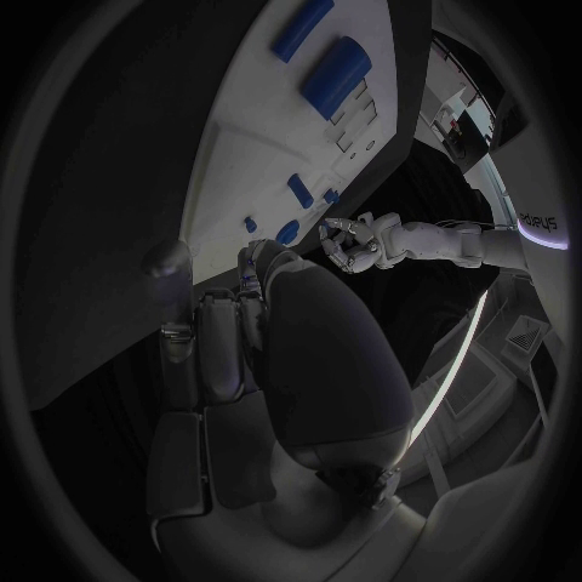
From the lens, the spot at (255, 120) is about 10.6 centimetres away.
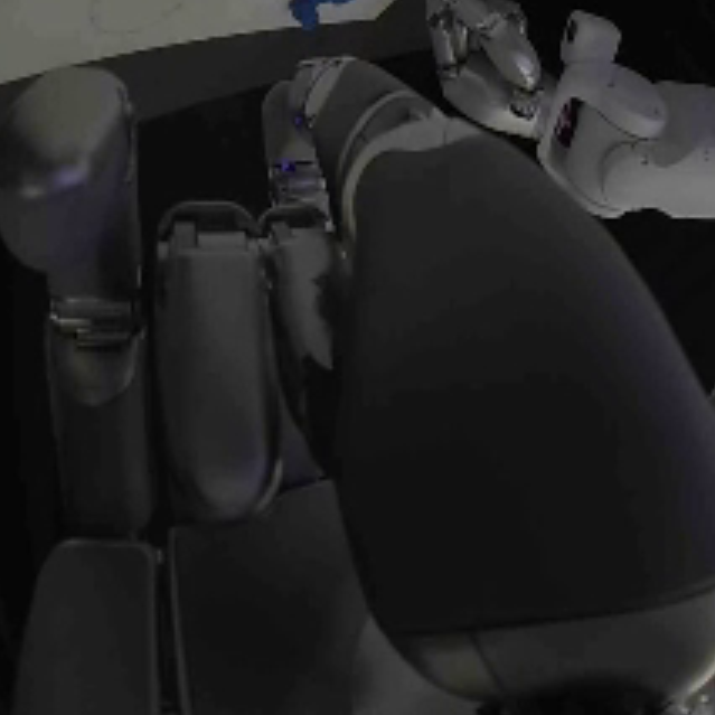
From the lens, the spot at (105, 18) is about 18.5 centimetres away.
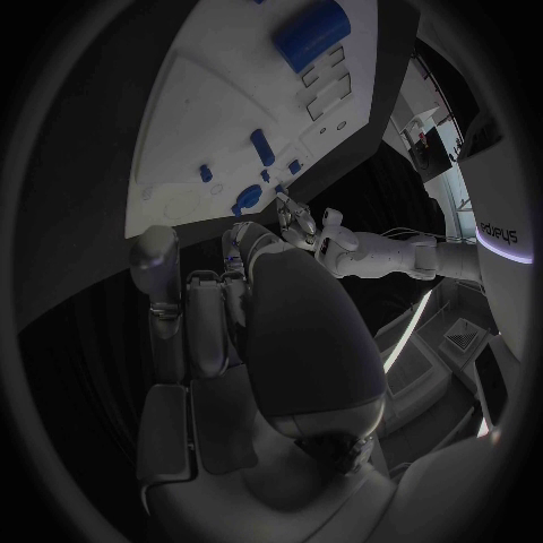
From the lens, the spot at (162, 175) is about 12.1 centimetres away.
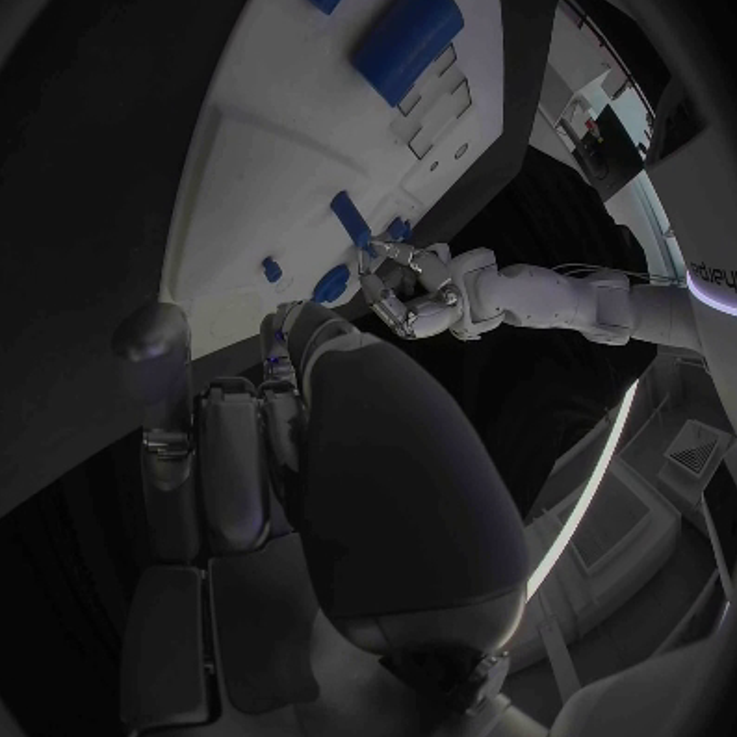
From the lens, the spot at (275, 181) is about 12.6 centimetres away.
